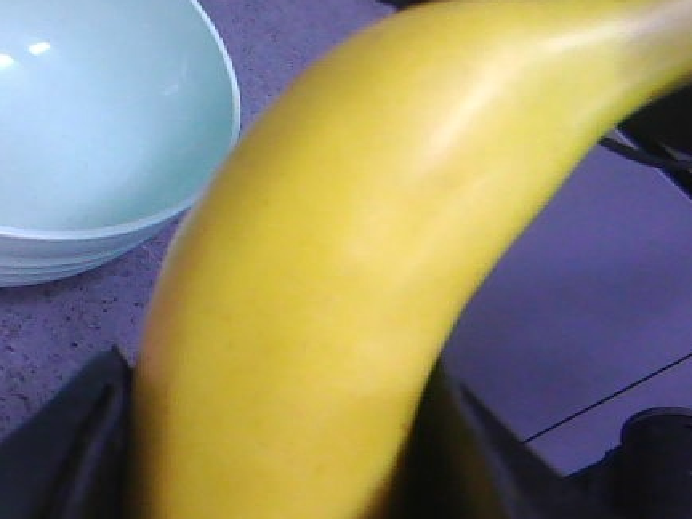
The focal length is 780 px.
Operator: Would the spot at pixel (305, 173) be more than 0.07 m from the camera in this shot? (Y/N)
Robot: Y.
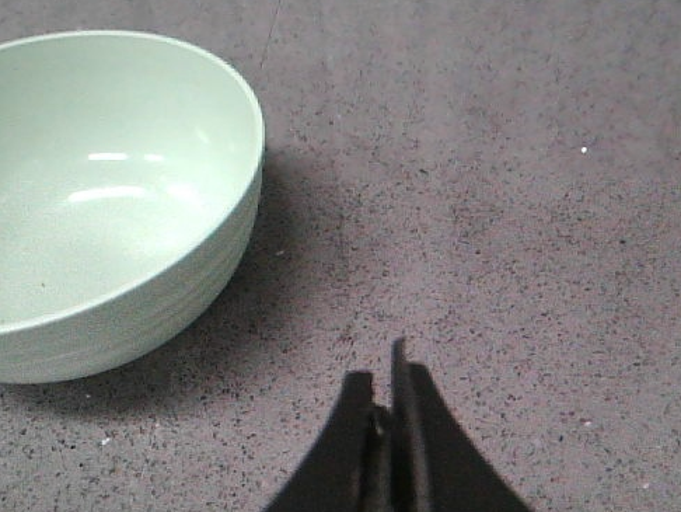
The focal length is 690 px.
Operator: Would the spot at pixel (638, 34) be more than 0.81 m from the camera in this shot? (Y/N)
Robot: N.
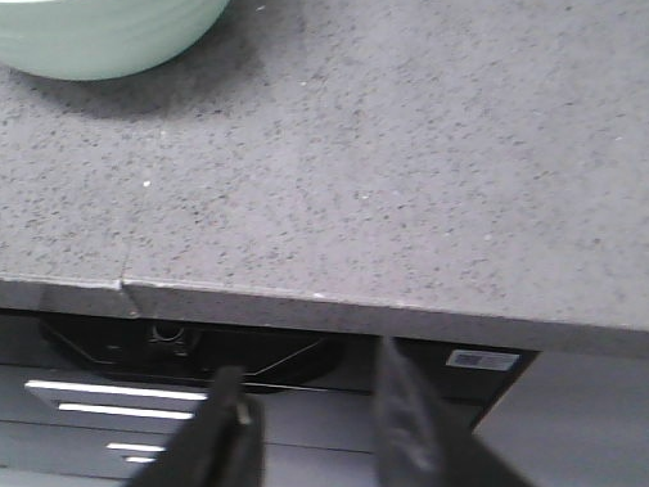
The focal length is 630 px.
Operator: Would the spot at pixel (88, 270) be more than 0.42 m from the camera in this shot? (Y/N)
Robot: N.
